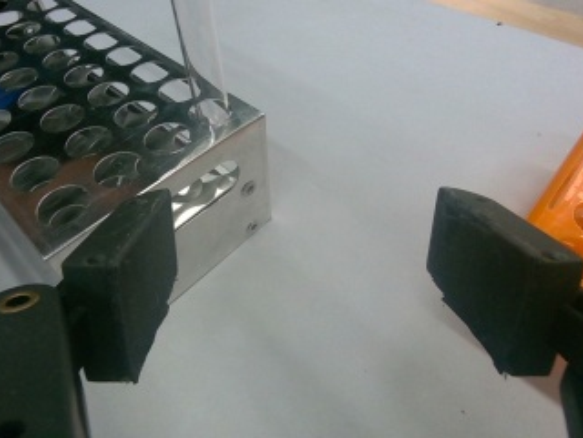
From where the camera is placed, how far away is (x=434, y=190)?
0.235m

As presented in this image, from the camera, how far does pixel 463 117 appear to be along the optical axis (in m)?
0.273

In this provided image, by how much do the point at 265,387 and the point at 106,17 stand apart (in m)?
0.380

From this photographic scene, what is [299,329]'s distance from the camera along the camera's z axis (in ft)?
0.606

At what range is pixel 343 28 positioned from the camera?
1.151ft

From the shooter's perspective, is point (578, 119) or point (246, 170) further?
point (578, 119)

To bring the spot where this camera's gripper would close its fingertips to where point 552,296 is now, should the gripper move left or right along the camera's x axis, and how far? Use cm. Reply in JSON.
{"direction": "right", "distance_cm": 4.4}

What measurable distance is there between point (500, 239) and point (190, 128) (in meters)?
0.123

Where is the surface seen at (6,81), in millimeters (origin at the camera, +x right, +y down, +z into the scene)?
(-139, -67, 185)

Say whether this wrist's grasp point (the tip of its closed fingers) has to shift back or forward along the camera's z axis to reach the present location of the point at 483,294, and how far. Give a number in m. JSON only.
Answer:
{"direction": "back", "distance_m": 0.027}

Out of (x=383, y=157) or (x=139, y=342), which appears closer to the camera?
(x=139, y=342)

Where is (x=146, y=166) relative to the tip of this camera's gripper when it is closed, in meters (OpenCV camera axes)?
(-0.059, -0.028, 0.036)

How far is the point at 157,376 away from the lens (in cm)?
17.2

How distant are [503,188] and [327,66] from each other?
0.162m

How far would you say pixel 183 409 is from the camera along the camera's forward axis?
164 mm

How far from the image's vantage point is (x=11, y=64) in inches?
7.61

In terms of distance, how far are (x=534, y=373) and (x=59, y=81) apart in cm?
21.3

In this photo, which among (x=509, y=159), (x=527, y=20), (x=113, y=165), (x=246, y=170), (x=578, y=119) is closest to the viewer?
(x=113, y=165)

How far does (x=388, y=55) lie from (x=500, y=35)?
9.9cm

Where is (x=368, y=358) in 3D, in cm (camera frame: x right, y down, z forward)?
(3.4, 6.2, 17.6)

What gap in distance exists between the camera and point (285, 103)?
288mm

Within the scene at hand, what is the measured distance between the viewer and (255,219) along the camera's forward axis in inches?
8.28

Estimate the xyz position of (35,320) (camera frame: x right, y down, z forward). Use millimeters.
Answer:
(-41, 16, 61)

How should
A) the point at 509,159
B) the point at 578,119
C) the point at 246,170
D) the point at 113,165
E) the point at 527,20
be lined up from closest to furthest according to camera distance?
the point at 113,165, the point at 246,170, the point at 509,159, the point at 578,119, the point at 527,20

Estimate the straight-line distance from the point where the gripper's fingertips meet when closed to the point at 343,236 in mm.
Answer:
106

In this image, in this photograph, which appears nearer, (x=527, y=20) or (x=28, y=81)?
(x=28, y=81)
